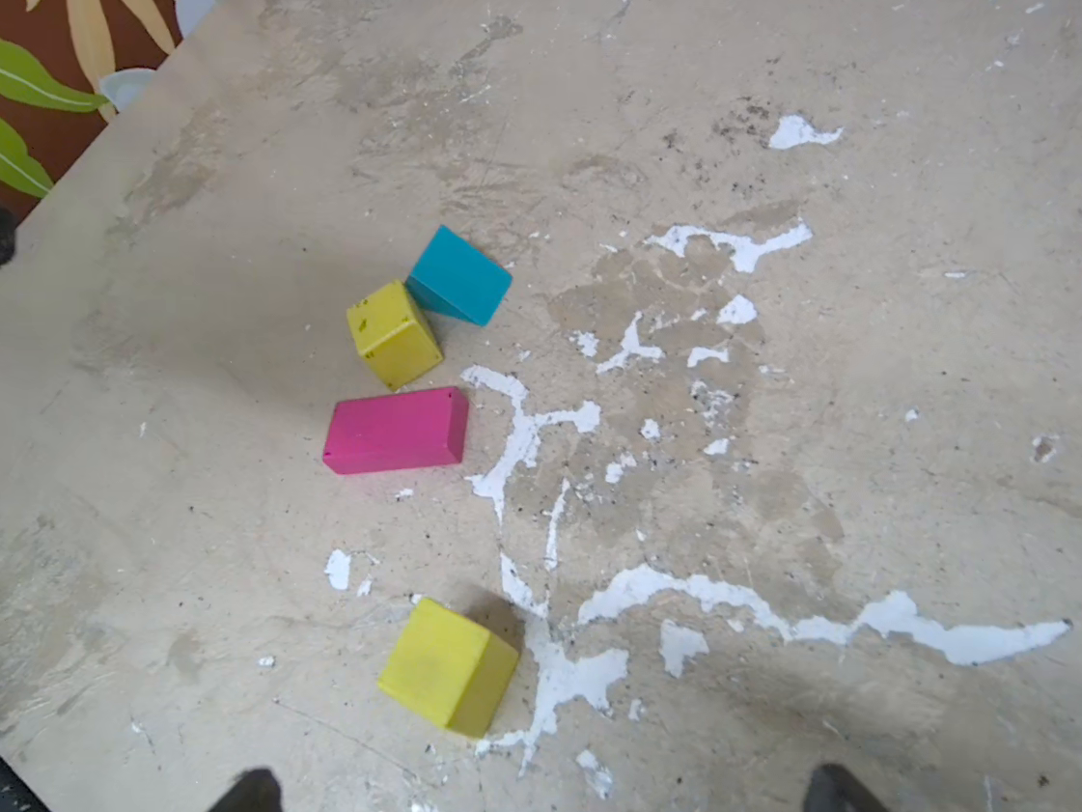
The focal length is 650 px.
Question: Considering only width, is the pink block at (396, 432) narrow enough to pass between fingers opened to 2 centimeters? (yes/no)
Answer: no

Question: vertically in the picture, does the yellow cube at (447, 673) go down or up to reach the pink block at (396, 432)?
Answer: up

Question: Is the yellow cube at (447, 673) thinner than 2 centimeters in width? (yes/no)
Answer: no

